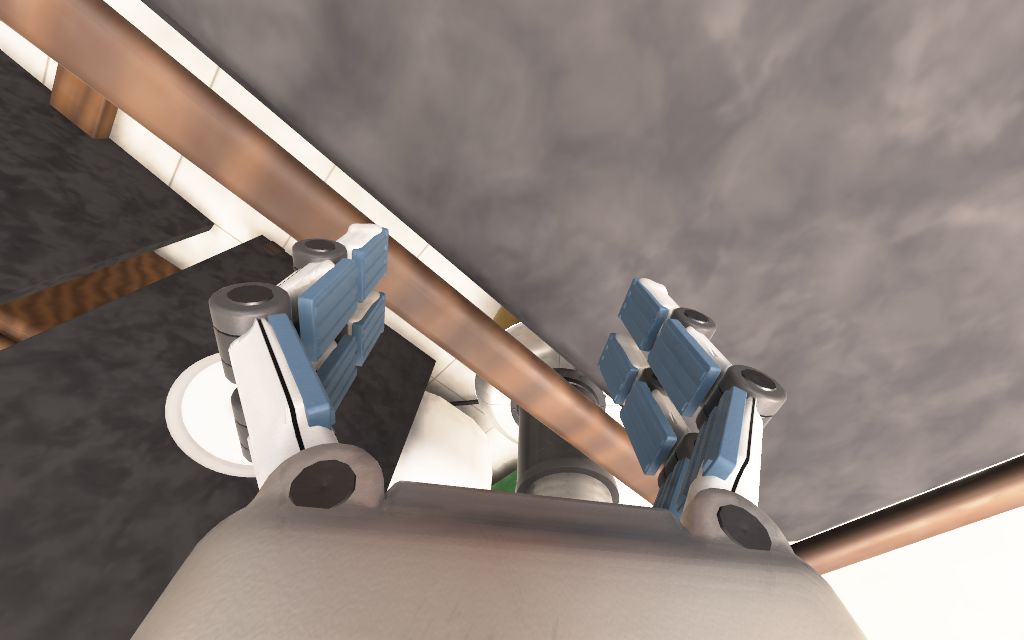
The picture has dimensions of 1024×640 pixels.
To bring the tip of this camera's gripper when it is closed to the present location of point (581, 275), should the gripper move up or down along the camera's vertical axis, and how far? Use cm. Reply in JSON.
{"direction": "up", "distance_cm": 2.3}

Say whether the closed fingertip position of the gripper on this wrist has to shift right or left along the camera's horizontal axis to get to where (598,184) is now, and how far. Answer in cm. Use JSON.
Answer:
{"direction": "right", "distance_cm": 4.6}

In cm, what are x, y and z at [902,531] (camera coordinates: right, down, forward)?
(30.9, 16.7, 28.5)

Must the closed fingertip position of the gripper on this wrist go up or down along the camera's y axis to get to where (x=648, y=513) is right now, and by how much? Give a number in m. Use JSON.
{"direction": "down", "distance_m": 0.033}

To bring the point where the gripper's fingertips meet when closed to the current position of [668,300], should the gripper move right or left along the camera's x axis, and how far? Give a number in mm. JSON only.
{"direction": "right", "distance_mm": 61}

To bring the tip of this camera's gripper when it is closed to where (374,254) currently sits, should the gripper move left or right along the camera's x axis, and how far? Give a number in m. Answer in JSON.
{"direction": "left", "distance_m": 0.045}

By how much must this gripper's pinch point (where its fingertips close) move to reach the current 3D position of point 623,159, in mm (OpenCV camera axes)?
(57, -75, 25)

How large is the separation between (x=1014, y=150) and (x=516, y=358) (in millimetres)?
255

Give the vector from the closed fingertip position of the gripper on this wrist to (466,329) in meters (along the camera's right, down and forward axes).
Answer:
(-0.024, 0.008, 0.060)

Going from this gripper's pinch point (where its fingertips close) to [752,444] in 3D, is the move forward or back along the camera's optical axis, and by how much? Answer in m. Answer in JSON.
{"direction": "back", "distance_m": 0.070}

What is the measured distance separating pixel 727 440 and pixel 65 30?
0.277 m

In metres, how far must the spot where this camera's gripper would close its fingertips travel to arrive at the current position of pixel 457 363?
1.086

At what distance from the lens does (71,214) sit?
746mm

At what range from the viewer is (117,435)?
542 mm

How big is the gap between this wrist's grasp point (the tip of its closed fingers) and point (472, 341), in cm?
6.8

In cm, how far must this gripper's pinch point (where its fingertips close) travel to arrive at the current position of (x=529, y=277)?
6.3

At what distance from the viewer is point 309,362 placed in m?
0.068

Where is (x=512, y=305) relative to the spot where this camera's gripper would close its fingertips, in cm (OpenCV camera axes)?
(0.3, -0.7, 6.8)

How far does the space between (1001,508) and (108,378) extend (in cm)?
105.5

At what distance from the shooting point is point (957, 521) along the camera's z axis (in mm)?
275
